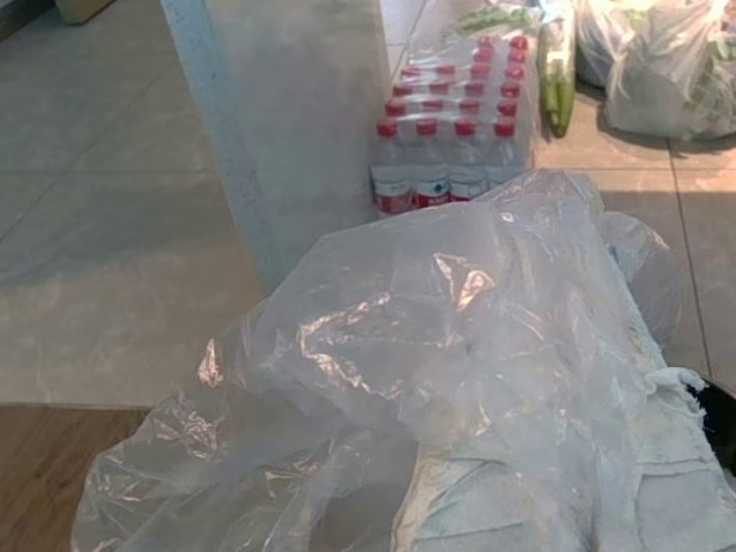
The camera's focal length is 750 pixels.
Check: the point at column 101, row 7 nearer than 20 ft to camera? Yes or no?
yes

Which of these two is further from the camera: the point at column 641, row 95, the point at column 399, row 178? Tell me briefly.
the point at column 641, row 95

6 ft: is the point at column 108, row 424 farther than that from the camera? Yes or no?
no

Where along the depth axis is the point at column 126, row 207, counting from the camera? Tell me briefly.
About 5 ft from the camera.

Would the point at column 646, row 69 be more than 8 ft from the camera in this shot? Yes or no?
no

